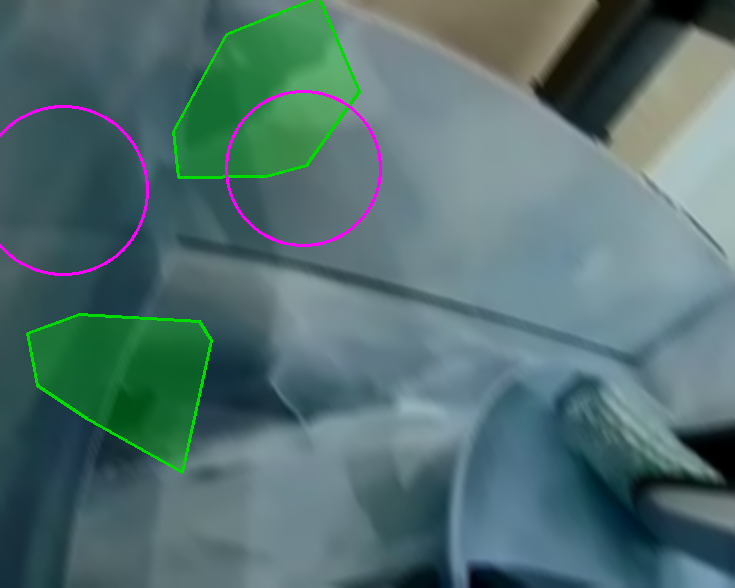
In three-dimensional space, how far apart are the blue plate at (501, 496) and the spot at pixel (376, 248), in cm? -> Approximately 14.5cm.
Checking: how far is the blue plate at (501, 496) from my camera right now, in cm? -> Approximately 12.4cm.
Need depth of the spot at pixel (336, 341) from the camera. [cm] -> Approximately 18.5cm.
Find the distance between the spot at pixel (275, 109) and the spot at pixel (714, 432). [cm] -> Approximately 23.3cm.
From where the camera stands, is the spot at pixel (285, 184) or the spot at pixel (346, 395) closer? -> The spot at pixel (346, 395).
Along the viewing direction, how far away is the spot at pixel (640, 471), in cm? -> Approximately 10.6cm.
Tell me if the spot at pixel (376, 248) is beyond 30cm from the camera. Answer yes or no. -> No.
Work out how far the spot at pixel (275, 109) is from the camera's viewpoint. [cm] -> Approximately 16.2cm.
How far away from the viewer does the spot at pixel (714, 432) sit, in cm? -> Approximately 10.5cm.
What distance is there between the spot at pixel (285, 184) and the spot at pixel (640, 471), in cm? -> Approximately 20.3cm.
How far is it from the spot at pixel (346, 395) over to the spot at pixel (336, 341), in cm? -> Approximately 3.3cm.
